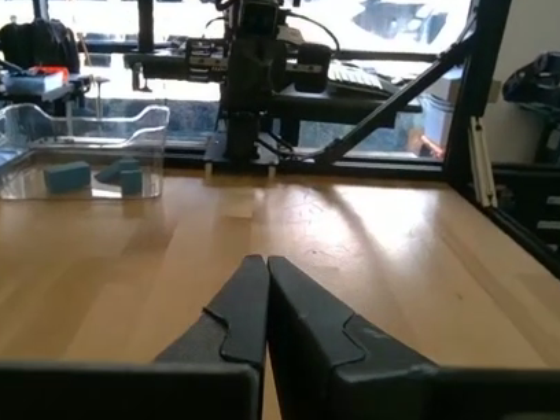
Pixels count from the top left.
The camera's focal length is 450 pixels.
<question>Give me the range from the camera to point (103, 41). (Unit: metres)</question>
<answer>2.969 metres</answer>
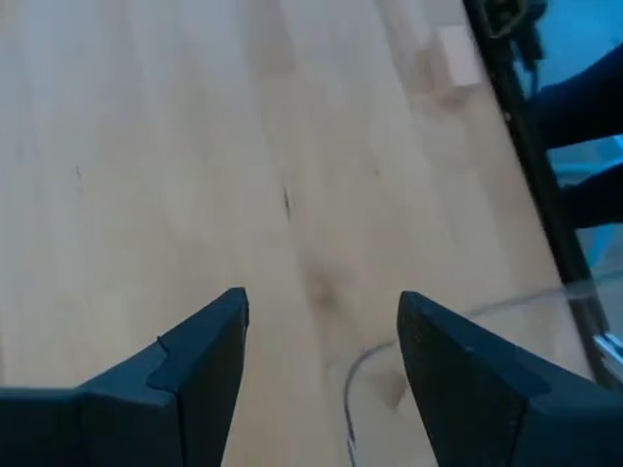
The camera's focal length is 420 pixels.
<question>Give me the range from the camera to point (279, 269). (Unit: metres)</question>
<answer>0.351 metres</answer>
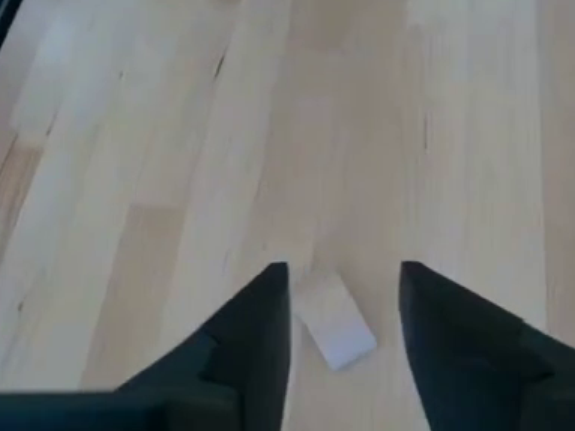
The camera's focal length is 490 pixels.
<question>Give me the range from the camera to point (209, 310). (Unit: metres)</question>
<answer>0.325 metres</answer>
